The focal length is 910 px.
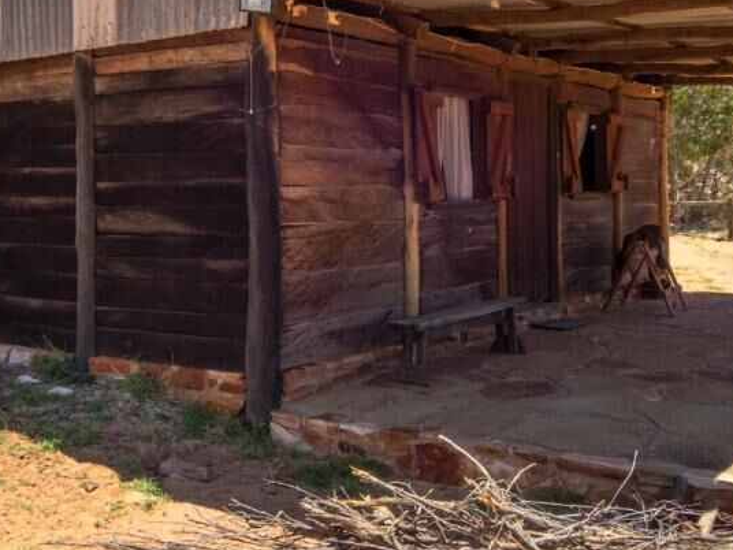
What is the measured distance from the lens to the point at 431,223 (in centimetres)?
766

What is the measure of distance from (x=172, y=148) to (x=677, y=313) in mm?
6035

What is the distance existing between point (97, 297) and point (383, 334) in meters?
2.27

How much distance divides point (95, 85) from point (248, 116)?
172 centimetres

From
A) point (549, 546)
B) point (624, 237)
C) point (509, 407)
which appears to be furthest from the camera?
point (624, 237)

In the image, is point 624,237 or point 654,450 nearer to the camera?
point 654,450

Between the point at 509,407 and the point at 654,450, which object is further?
the point at 509,407

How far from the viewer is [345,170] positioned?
6697 mm

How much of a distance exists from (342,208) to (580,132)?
4358 mm

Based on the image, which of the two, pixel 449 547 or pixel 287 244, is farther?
pixel 287 244

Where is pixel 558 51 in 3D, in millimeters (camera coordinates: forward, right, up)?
(9300, 1994, 2325)

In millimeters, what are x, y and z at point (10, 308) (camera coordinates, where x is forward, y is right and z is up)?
(7844, -3086, -284)

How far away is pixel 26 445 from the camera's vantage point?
20.0 feet

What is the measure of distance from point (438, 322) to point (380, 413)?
1193mm

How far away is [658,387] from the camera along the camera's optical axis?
6405mm

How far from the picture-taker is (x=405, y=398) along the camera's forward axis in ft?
20.6

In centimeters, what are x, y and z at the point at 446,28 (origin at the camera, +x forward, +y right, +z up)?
(771, 69, 213)

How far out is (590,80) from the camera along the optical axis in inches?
399

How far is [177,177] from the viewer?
6.61 m

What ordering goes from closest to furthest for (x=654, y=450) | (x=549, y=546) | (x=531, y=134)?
(x=549, y=546), (x=654, y=450), (x=531, y=134)

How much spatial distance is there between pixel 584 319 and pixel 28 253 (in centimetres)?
560

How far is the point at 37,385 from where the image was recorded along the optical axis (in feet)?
23.1

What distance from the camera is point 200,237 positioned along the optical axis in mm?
6521
